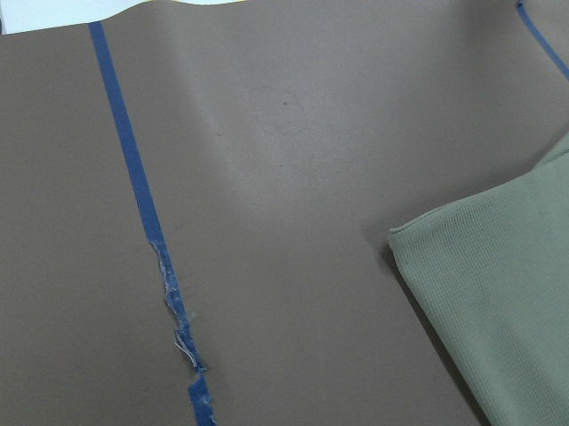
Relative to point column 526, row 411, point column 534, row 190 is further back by 3 inches.
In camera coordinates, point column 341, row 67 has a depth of 14 inches.
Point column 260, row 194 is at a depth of 11 inches.
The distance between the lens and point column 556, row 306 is 11 inches.
